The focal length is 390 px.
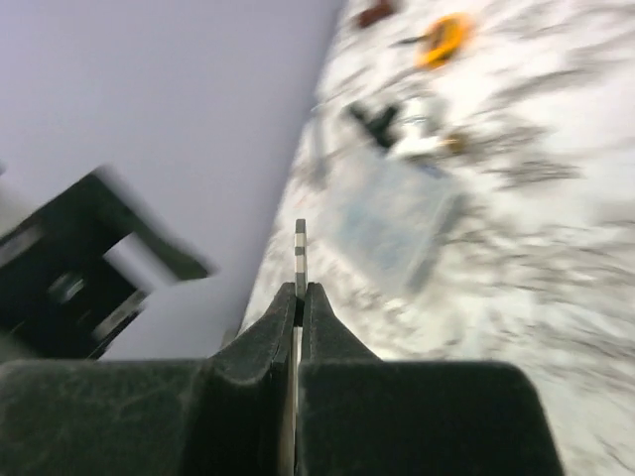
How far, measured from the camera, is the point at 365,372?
1.32 inches

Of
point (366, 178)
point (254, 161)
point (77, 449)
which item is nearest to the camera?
point (77, 449)

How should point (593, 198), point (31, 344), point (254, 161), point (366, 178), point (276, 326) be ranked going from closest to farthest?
point (276, 326), point (31, 344), point (593, 198), point (366, 178), point (254, 161)

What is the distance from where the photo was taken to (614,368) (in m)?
0.26

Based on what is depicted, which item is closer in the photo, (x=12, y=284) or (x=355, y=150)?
(x=12, y=284)

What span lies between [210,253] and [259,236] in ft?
0.36

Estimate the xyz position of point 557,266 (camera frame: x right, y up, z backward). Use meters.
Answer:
(0.190, -0.021, -0.310)

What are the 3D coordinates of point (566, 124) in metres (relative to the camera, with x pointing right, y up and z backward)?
(0.211, 0.099, -0.331)

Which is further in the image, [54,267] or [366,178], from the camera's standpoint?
[366,178]

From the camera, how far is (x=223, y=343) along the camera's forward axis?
34.09 inches

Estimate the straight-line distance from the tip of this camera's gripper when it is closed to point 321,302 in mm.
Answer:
31

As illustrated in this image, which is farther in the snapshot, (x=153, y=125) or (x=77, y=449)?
(x=153, y=125)

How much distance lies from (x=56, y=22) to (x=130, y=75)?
12.3cm

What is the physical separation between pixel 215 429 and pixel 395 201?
404 mm

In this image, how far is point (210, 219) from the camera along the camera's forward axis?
0.79 meters

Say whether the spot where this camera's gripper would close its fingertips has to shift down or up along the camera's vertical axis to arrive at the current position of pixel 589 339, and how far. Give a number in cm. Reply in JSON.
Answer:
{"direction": "down", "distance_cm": 5.2}

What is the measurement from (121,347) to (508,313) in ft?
2.37

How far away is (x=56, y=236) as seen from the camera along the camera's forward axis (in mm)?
261

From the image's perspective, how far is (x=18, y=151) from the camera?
0.63 m

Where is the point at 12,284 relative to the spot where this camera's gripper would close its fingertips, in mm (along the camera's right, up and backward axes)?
(-191, -9, -97)

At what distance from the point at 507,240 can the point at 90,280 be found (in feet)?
1.12

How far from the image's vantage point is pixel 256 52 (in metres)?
0.76

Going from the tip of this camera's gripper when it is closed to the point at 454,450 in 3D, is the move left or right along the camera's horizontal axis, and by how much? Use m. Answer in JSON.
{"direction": "right", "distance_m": 0.016}

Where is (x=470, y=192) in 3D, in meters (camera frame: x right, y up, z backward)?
(0.155, 0.048, -0.399)

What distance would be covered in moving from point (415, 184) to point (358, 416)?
0.40m

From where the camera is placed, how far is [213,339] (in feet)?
2.81

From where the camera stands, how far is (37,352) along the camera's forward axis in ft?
0.80
